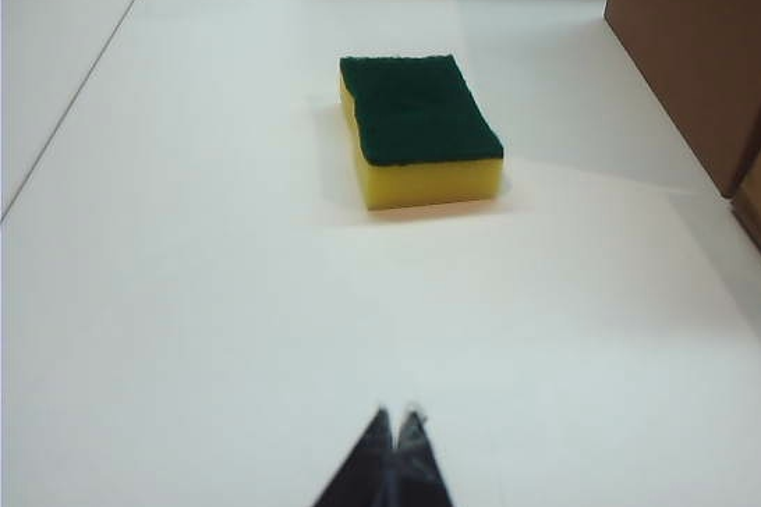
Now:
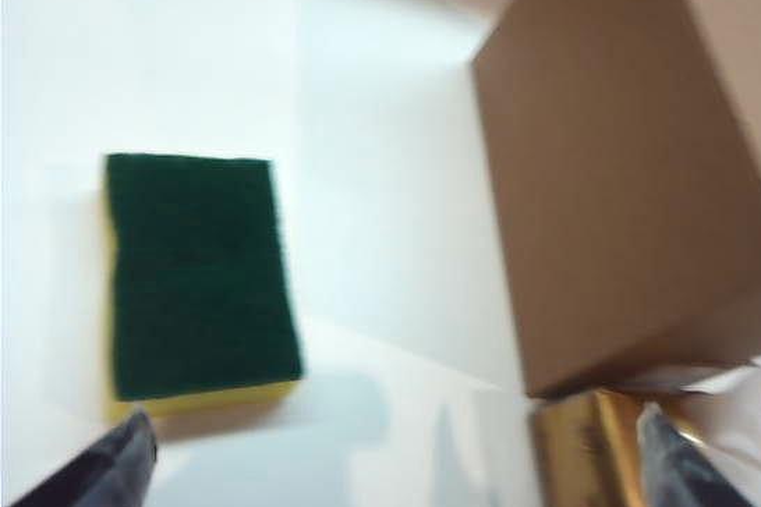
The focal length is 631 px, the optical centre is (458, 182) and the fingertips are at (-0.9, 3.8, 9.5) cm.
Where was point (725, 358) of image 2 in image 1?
out of view
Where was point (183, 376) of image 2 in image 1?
[414, 154]
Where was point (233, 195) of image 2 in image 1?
[430, 74]
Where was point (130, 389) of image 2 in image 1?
[378, 159]
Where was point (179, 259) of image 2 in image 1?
[398, 103]
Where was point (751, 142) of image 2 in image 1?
out of view
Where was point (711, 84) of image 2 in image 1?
out of view
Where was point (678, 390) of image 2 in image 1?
out of view
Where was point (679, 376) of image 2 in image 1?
out of view
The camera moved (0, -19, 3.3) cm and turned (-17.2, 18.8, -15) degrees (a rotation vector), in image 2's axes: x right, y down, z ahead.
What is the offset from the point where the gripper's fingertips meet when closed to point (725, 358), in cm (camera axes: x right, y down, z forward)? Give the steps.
Same point in image 1: out of view, so can't triangulate
Depth ~ 30.0 cm
Right of the camera = (x - centre x) * depth / focal length = (725 - 458) * 30.0 / 631 = 12.7 cm
Down from the camera = (y - centre y) * depth / focal length = (358 - 182) * 30.0 / 631 = 8.4 cm
From the fingertips = (right, down, depth) - fingertips = (12.7, 8.4, 30.0) - (-0.9, 3.8, 9.5) = (13.6, 4.6, 20.5) cm
Between the fingers? no
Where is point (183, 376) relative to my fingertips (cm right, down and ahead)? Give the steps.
Same point in image 1: (414, 154)
Lens distortion: small
With the camera's turn undone = (414, 154) rotated by (17.2, -18.8, 15) degrees = (221, -97)
Parallax in y = -97 - 376 = -473 px
Pixels from centre = -97 - 182 = -279 px
Depth = (focal length * move down - pixels from centre * move ahead) / parallax = (631 * (-19) - (-279) * 3.3) / (-473) = (-11989 - (-920.7)) / (-473) = -11068.3 / (-473) = 23.4 cm
Right of the camera = (x - centre x) * depth / focal length = (183 - 458) * 23.4 / 631 = -10.2 cm
Down from the camera = (y - centre y) * depth / focal length = (376 - 182) * 23.4 / 631 = 7.2 cm
From the fingertips = (right, down, depth) - fingertips = (-10.2, 7.2, 23.4) - (-0.9, 3.8, 9.5) = (-9.3, 3.4, 13.9) cm
Between the fingers? no
